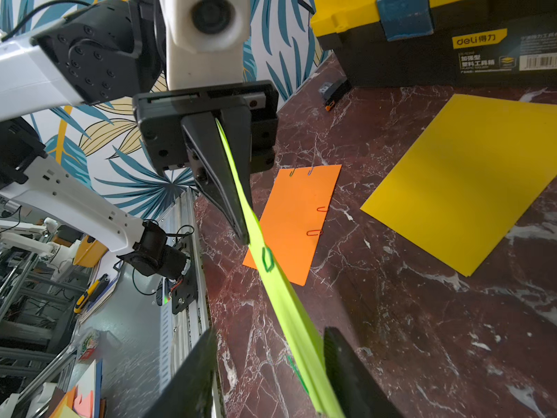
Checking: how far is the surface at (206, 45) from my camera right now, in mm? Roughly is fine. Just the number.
122

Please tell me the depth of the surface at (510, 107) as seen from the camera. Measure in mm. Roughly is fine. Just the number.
304

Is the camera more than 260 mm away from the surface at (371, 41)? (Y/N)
Y

